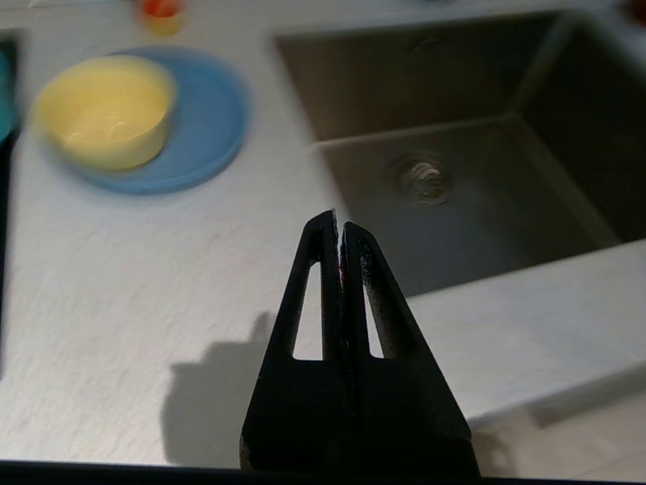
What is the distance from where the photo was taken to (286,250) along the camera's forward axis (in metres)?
0.381

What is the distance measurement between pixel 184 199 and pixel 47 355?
17.1 centimetres

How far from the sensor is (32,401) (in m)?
0.284

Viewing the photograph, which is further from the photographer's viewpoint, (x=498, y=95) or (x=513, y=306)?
(x=498, y=95)

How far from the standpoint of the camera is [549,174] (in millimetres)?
780

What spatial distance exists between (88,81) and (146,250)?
0.628ft

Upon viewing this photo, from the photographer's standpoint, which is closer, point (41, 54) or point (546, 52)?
point (41, 54)

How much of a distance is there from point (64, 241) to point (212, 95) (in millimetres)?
219

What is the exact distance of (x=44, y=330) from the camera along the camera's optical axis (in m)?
0.311

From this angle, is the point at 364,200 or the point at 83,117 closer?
the point at 83,117

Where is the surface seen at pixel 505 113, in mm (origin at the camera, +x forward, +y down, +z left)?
(835, -240, -337)

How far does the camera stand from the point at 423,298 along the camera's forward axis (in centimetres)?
37.1

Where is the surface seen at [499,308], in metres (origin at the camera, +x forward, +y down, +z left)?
(0.373, 0.055, -0.146)

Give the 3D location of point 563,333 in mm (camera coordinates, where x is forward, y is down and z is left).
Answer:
(367, 74, -195)

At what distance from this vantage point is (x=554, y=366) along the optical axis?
0.352m

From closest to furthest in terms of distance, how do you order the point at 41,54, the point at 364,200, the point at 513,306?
the point at 513,306 → the point at 41,54 → the point at 364,200

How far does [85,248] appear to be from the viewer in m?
0.353

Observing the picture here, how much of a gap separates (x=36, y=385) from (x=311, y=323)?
8.03 inches

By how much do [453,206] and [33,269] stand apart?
1.945 feet

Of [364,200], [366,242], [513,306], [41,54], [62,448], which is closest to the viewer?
[366,242]

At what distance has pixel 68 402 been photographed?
0.943 feet

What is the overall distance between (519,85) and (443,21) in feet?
0.754

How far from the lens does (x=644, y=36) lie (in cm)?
65.2
